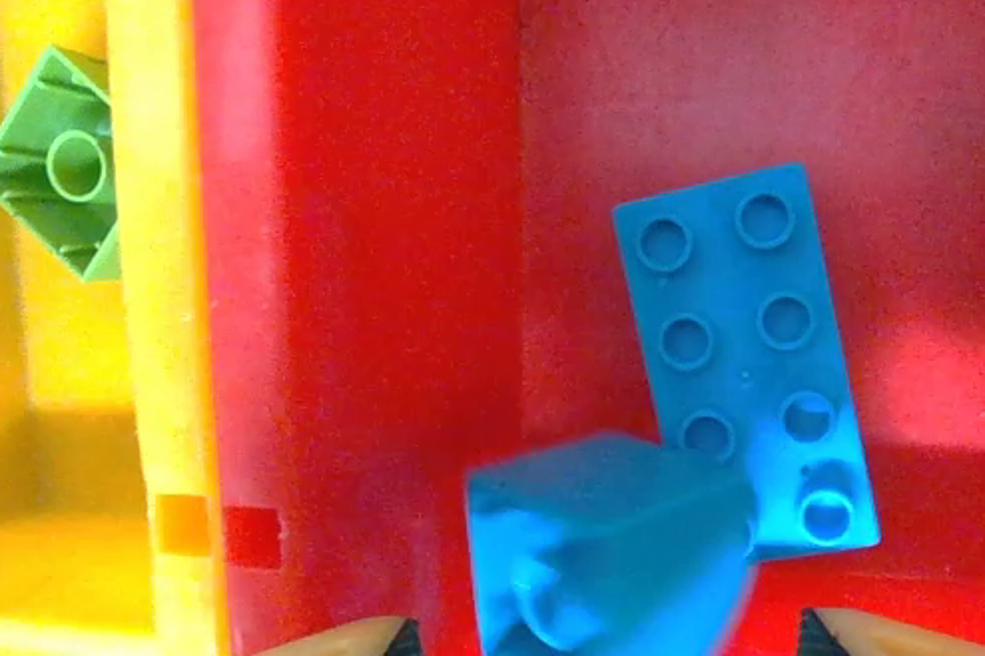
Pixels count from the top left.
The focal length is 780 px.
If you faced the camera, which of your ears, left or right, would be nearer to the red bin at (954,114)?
left
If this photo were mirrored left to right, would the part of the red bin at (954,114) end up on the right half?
no
